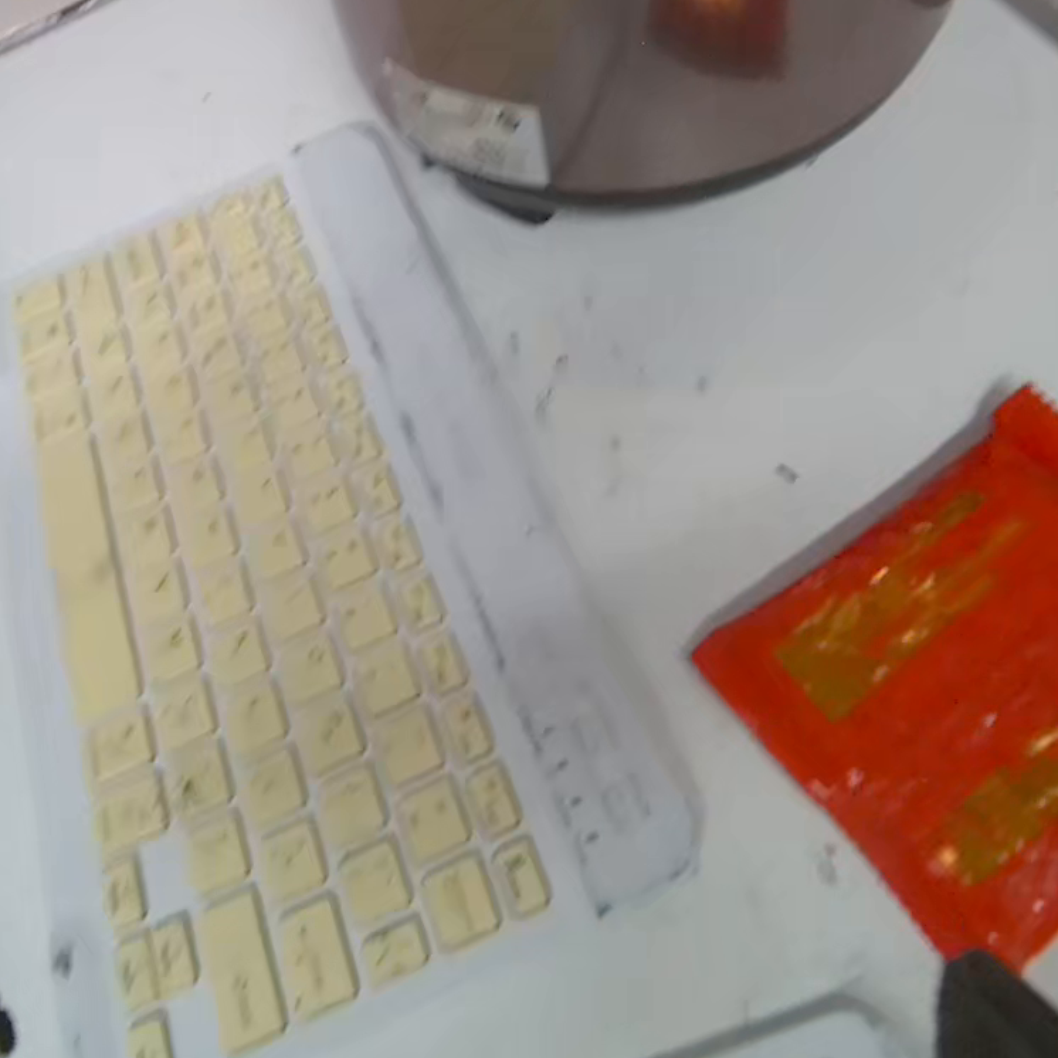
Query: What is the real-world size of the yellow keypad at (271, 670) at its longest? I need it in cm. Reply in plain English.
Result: around 23.7 cm
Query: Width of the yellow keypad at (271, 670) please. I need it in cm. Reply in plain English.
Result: I'd estimate 10.2 cm.
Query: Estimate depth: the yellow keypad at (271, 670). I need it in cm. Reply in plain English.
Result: Roughly 25.1 cm from the viewpoint.
